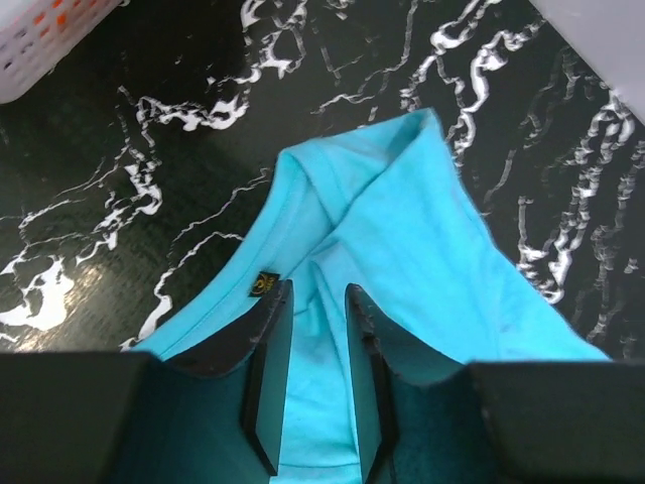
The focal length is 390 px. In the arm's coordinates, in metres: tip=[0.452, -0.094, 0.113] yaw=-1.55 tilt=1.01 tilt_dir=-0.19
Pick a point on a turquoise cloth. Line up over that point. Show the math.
Turquoise cloth: at (370, 209)
Spot straight below the gripper: (268, 293)
Gap right in the picture ≈ 0.066 m
Gap up in the picture ≈ 0.057 m
Picture right, in the arm's axes = (cos(yaw), sin(yaw)) = (cos(-1.55), sin(-1.55)) = (0.021, -1.000)
Picture up, in the arm's axes = (-sin(yaw), cos(yaw)) = (1.000, 0.021)
Move = gap right × picture right + gap up × picture up = 0.066 × (0.021, -1.000) + 0.057 × (1.000, 0.021) = (0.058, -0.065) m
New position = tip + move = (0.452, -0.094) + (0.058, -0.065) = (0.510, -0.159) m
Distance to move = √(0.058² + (-0.065)²) = 0.087 m
Lined up already (within 0.02 m)? 0.087 ≥ 0.02, so no
